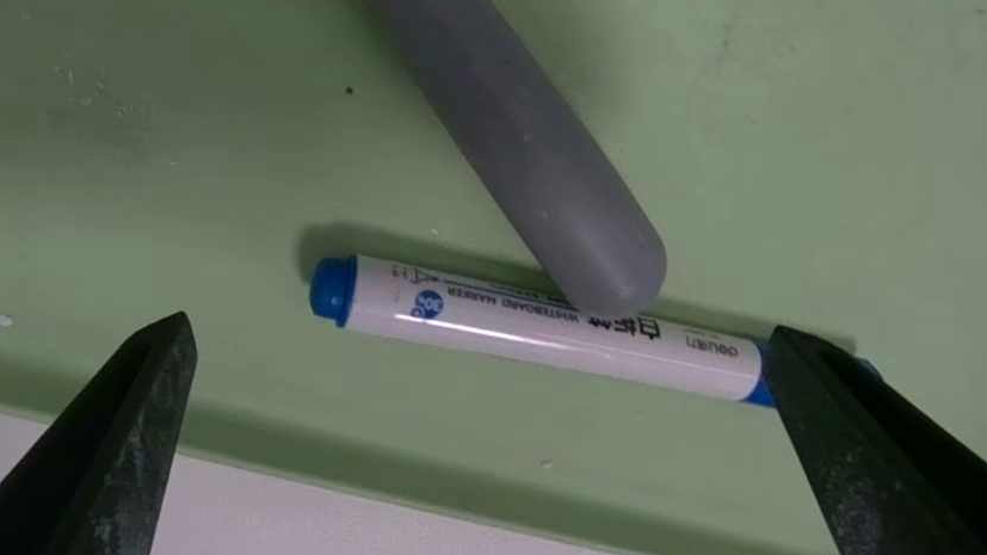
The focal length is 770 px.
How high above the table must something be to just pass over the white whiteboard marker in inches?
0.7 inches
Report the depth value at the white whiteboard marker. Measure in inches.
6.3 inches
